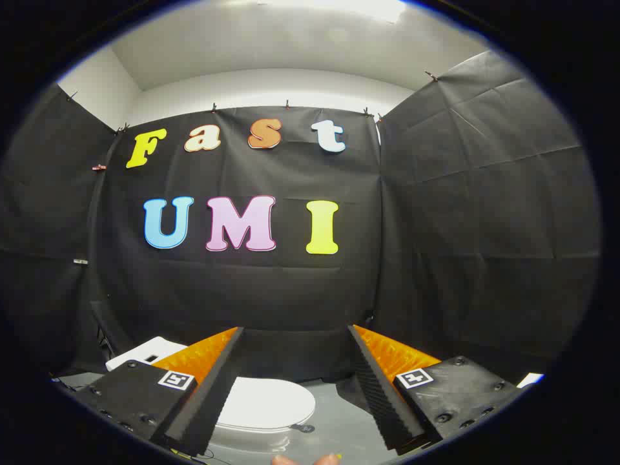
Q: closer one? the point at (x=443, y=234) / the point at (x=279, y=219)
A: Between the point at (x=443, y=234) and the point at (x=279, y=219), the one that comes first in depth is the point at (x=443, y=234).
Q: Which is closest to the camera between the point at (x=144, y=330) and the point at (x=338, y=106)?
A: Of the point at (x=338, y=106) and the point at (x=144, y=330), the one nearer the lens is the point at (x=144, y=330).
Q: Along the viewing direction, how far away is the point at (x=224, y=225)? Round it.
A: In camera coordinates, the point at (x=224, y=225) has a depth of 100 centimetres.
Q: Does the gap between the lens and the point at (x=331, y=345) exceed 40 centimetres? Write 1 for yes and 0 for no.
A: 1
